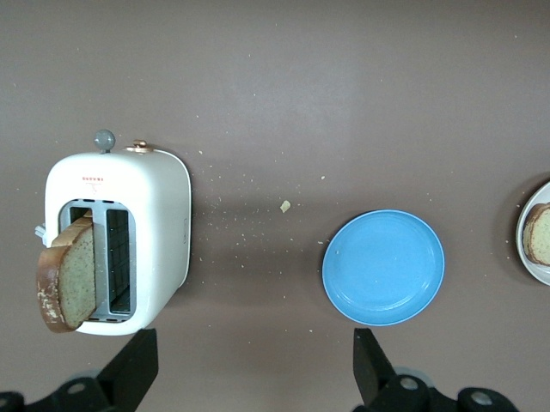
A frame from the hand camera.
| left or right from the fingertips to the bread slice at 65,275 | Left |
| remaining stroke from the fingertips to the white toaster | 21.0 cm |
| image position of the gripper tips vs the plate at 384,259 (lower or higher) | Lower |
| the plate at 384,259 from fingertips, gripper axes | Right 18.5 cm / down 5.3 cm / forward 38.0 cm |
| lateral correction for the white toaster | Left |
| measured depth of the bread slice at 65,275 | 32.7 cm |
